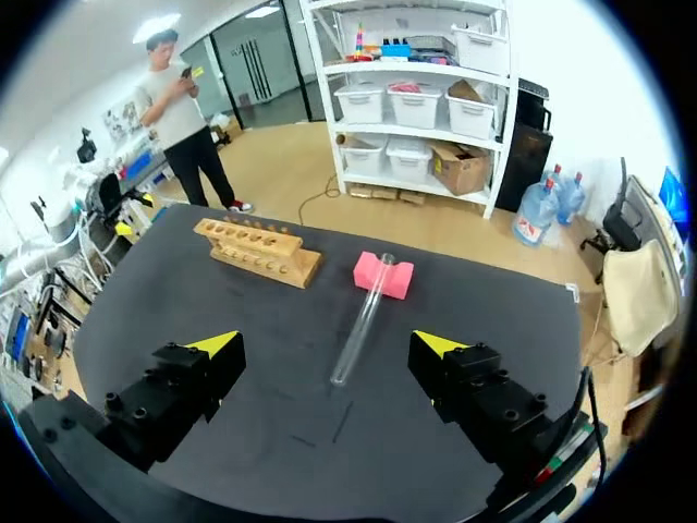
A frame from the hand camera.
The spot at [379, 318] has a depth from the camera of 12.5 inches.
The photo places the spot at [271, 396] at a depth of 10.4 inches.
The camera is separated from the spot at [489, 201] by 50.7 inches.
